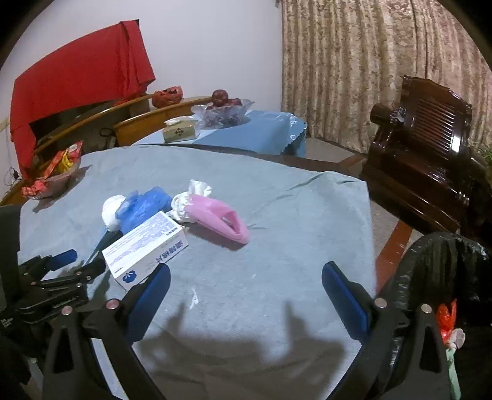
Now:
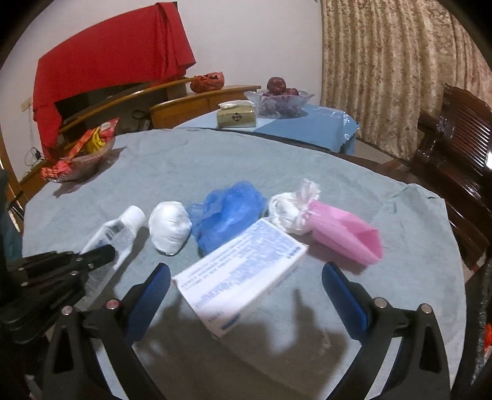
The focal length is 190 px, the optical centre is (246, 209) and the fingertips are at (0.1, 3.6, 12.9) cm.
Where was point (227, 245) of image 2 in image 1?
[134, 229]
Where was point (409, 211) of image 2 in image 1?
[314, 197]
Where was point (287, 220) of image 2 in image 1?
[180, 212]
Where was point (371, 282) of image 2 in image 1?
[246, 256]
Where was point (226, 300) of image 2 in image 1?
[126, 260]
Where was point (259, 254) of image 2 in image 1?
[150, 233]
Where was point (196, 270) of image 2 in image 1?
[114, 245]
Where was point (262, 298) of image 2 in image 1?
[151, 261]
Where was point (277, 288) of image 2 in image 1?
[164, 257]
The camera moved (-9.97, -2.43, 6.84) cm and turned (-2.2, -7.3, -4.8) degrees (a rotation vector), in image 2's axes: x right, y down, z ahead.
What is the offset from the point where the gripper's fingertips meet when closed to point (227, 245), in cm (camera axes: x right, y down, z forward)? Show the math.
In image 1: (134, 229)
Lens distortion: too large to triangulate
Estimated depth ≈ 15.9 cm
Right of the camera = (x − centre x) × depth ÷ focal length = (227 − 246) × 15.9 ÷ 190 = -1.6 cm
Down from the camera = (y − centre y) × depth ÷ focal length = (245 − 209) × 15.9 ÷ 190 = 3.0 cm
Offset = (right, down, depth) − fingertips = (-1.6, 3.0, 15.9) − (0.1, 3.6, 12.9) = (-1.7, -0.6, 3.0) cm
Is that point where the fingertips would close? no
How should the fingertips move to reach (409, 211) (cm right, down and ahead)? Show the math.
In image 1: (314, 197)
Lens distortion: too large to triangulate
Estimated depth ≈ 20.5 cm
Right of the camera ≈ 24.3 cm
Down from the camera ≈ 0.2 cm
Offset = (right, down, depth) − fingertips = (24.3, 0.2, 20.5) − (0.1, 3.6, 12.9) = (24.2, -3.4, 7.6) cm
Is that point where the fingertips would close? no
